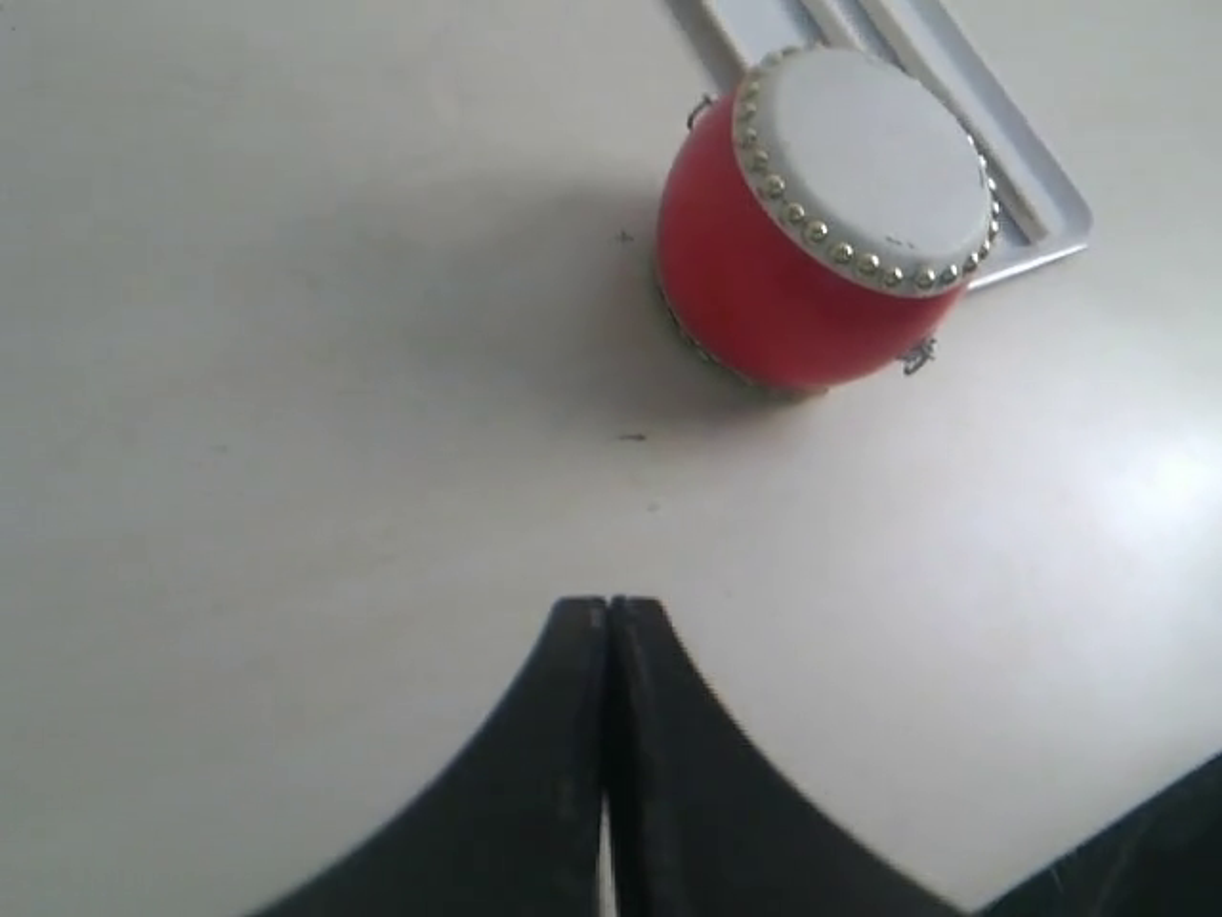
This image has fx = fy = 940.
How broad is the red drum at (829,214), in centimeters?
13 cm.
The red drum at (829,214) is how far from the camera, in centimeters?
35 cm.
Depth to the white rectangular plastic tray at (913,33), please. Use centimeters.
60 cm.
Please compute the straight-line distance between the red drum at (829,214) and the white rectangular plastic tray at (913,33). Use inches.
13 in.
